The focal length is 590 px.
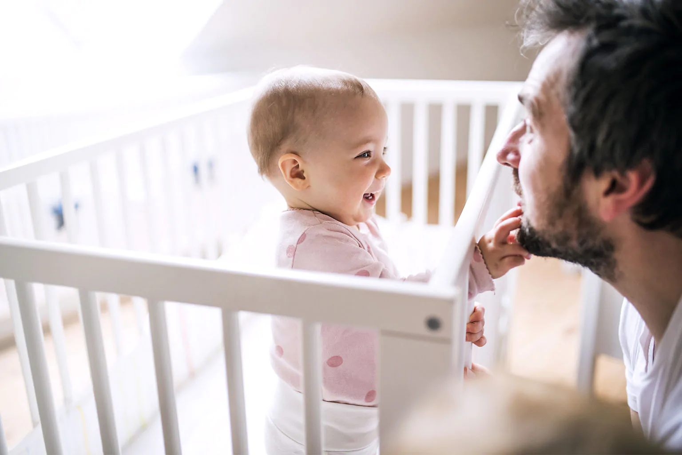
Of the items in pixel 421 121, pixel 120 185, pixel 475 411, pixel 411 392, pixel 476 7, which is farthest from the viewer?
pixel 476 7

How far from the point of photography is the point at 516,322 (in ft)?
7.12

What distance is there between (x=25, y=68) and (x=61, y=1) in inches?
12.5

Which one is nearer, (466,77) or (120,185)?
(120,185)

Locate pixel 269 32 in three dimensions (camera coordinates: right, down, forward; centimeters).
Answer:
(-30, -81, 244)

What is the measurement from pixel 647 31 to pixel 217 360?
123cm

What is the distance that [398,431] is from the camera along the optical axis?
540 millimetres

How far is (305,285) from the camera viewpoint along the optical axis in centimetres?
54

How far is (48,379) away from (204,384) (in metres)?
0.70

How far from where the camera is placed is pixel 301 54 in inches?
106

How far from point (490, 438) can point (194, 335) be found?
128 centimetres

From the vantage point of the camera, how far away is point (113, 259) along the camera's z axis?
1.97ft

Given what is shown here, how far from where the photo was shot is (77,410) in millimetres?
1155

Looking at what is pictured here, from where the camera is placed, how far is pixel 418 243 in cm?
161

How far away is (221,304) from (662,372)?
509mm

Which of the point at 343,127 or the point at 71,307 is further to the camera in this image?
the point at 71,307

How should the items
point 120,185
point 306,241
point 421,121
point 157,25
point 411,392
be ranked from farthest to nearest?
point 157,25 > point 421,121 > point 120,185 > point 306,241 > point 411,392

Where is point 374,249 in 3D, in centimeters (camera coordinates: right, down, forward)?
(5, 4, 94)

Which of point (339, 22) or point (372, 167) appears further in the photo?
point (339, 22)

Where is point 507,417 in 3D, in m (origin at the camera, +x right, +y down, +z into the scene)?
(0.09, 0.10, 0.30)

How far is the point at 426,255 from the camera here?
1570 mm

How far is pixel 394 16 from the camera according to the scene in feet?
8.55

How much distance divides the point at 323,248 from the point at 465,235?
0.84 ft
